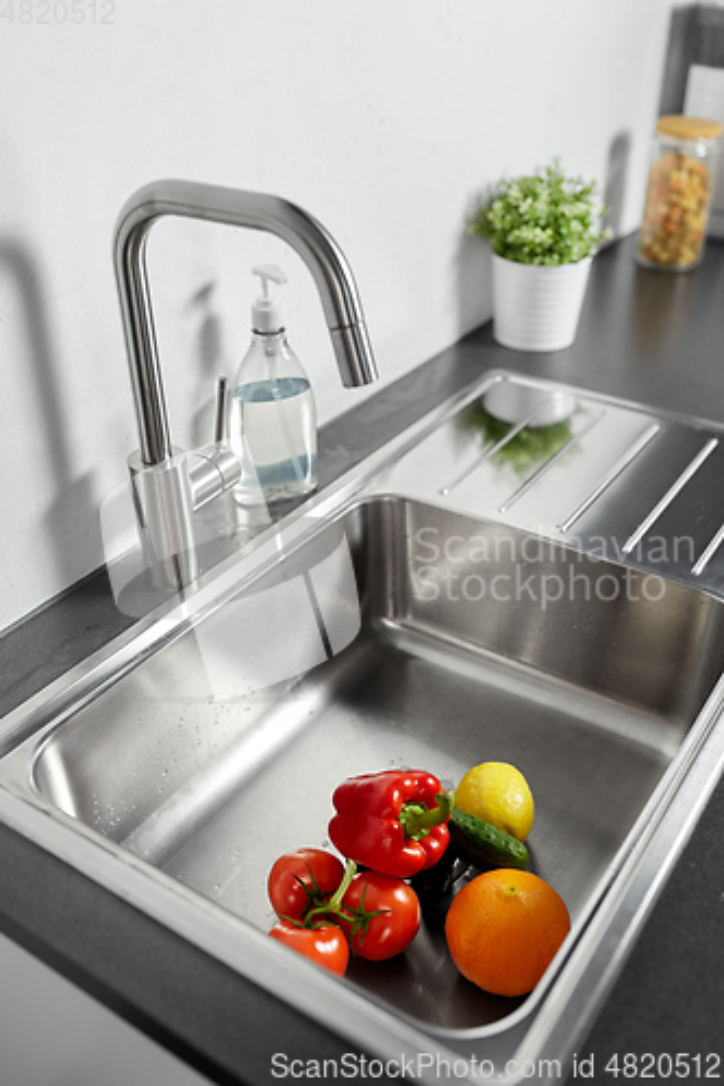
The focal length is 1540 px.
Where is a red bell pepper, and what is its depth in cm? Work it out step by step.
Location: (392, 822)
Opposite edges: (329, 824), (448, 817)
Size in the image = sqrt((448 - 329)**2 + (824 - 817)**2) = 119 px
True size ~ 8.2 cm
Distance from the camera = focal length * true size / size in the image = 1540 * 8.2 / 119 = 106.1 cm
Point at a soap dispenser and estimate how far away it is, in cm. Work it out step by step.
Location: (272, 409)
Opposite edges: (266, 266), (277, 500)
Size in the image = sqrt((277 - 266)**2 + (500 - 266)**2) = 234 px
True size ~ 19.5 cm
Distance from the camera = focal length * true size / size in the image = 1540 * 19.5 / 234 = 128.3 cm
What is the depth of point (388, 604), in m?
1.410
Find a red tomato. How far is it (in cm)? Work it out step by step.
Location: (383, 917)
Opposite edges: (375, 872), (383, 961)
Size in the image = sqrt((383 - 375)**2 + (961 - 872)**2) = 89 px
True size ~ 6.0 cm
Distance from the camera = focal length * true size / size in the image = 1540 * 6.0 / 89 = 103.8 cm
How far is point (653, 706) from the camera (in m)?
1.291
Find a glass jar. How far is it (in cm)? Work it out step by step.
Location: (679, 194)
Opposite edges: (668, 270), (690, 118)
Size in the image = sqrt((690 - 668)**2 + (270 - 118)**2) = 154 px
True size ~ 18.4 cm
Distance from the camera = focal length * true size / size in the image = 1540 * 18.4 / 154 = 184.0 cm
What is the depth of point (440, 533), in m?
1.366
